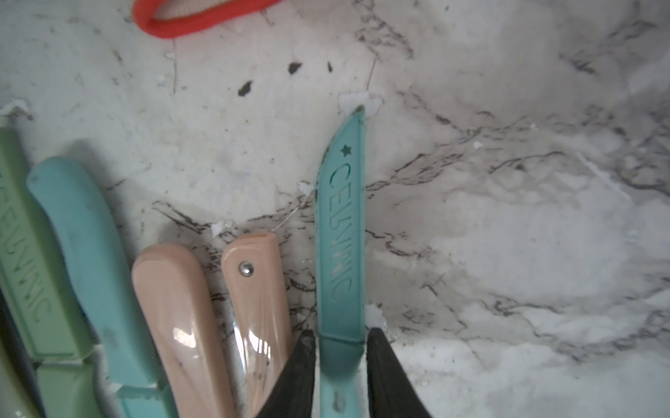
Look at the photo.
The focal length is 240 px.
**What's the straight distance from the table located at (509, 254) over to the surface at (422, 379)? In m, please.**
0.064 meters.

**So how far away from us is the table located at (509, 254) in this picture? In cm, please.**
10.0 centimeters.

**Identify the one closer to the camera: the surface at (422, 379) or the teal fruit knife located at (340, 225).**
The teal fruit knife located at (340, 225).

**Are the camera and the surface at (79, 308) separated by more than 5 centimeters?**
Yes.

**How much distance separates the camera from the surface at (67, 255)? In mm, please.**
86 millimeters.

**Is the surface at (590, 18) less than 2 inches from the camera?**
No.

